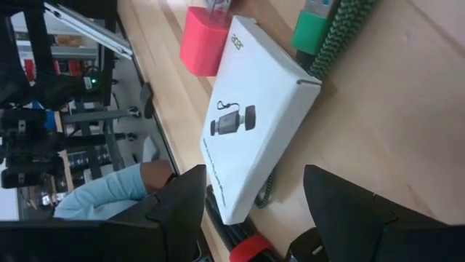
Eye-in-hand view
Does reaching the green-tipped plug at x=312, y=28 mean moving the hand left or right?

right

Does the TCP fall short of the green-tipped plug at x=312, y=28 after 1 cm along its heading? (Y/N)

Y

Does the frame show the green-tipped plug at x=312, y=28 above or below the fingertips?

above

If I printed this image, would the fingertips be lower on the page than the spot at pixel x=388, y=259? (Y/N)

N

